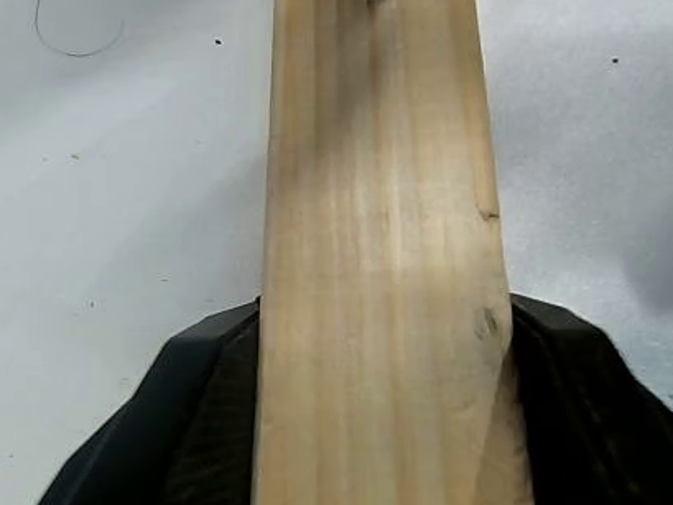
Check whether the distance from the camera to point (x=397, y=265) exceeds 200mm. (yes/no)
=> no
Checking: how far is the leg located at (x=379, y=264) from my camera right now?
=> Depth: 82mm.
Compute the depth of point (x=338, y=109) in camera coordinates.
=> About 94mm.
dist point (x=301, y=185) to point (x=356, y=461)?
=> ~47mm
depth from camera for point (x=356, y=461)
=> Close to 70mm.
